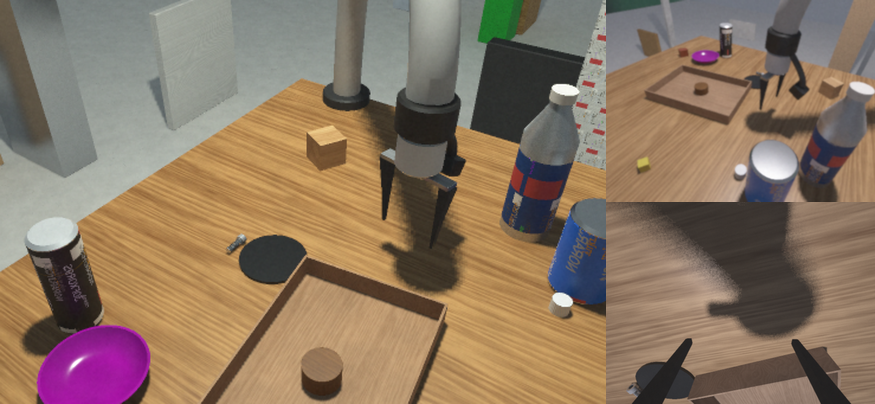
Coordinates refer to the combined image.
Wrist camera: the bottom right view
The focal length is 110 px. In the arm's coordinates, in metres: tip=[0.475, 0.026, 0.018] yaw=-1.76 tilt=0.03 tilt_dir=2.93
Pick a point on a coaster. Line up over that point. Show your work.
Coaster: pixel (678, 386)
Spot straight below the gripper: (741, 311)
Offset right in the image: about -0.098 m
Offset up in the image: about -0.131 m
Image right, in the arm's axes = (cos(yaw), sin(yaw)) = (cos(-1.76), sin(-1.76)) = (-0.188, -0.982)
Image up, in the arm's axes = (-sin(yaw), cos(yaw)) = (0.982, -0.188)
Move = offset right * image right + offset up * image up = -0.098 * (-0.188, -0.982) + (-0.131) * (0.982, -0.188) = (-0.110, 0.121) m
Goal = tip + move = (0.475, 0.026) + (-0.110, 0.121) = (0.365, 0.147) m
Distance to move = sqrt((-0.110)^2 + 0.121^2) = 0.164 m
Lined up before the move (within 0.02 m)? 0.164 >= 0.02, so no
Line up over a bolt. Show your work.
Bolt: pixel (634, 389)
Spot straight below the gripper: (741, 311)
Offset right in the image: about -0.164 m
Offset up in the image: about -0.133 m
Image right, in the arm's axes = (cos(yaw), sin(yaw)) = (cos(-1.76), sin(-1.76)) = (-0.188, -0.982)
Image up, in the arm's axes = (-sin(yaw), cos(yaw)) = (0.982, -0.188)
Move = offset right * image right + offset up * image up = -0.164 * (-0.188, -0.982) + (-0.133) * (0.982, -0.188) = (-0.100, 0.186) m
Goal = tip + move = (0.475, 0.026) + (-0.100, 0.186) = (0.375, 0.212) m
Distance to move = sqrt((-0.100)^2 + 0.186^2) = 0.211 m
Lined up before the move (within 0.02 m)? 0.211 >= 0.02, so no
